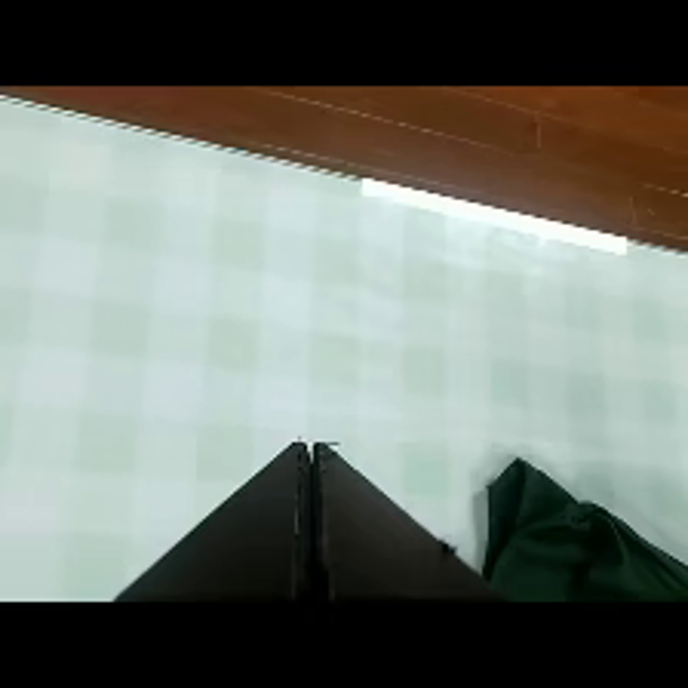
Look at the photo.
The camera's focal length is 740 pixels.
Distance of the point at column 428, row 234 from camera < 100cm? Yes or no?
Yes
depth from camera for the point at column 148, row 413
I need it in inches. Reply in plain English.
The distance between the lens and the point at column 148, row 413 is 19.5in.
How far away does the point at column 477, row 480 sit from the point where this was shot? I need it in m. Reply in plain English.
In camera coordinates, the point at column 477, row 480 has a depth of 0.571m.
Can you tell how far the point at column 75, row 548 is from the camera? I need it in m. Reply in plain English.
Relative to the camera, the point at column 75, row 548 sits at a depth of 0.456m.
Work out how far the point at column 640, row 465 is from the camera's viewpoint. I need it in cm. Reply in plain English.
The point at column 640, row 465 lies at roughly 63.3cm from the camera.
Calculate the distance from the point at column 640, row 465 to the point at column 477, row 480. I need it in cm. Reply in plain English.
From the point at column 640, row 465 to the point at column 477, row 480 it is 16.5cm.
